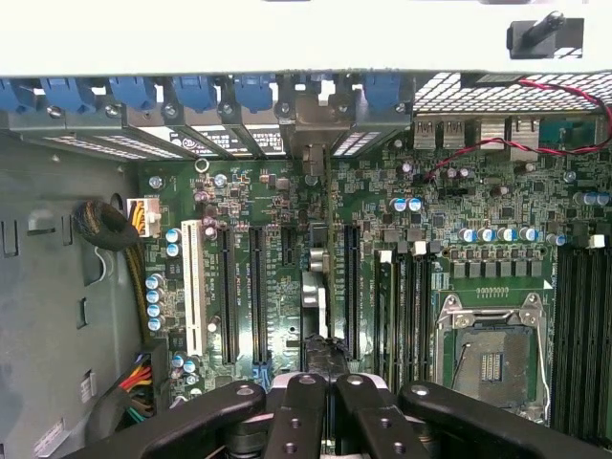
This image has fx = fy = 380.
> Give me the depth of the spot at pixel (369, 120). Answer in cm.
13.3 cm
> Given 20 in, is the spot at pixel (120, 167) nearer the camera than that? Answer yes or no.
yes
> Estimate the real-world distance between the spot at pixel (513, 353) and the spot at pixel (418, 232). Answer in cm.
10.7 cm
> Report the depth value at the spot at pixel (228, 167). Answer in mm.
241 mm
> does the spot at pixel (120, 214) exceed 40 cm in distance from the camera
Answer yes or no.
no
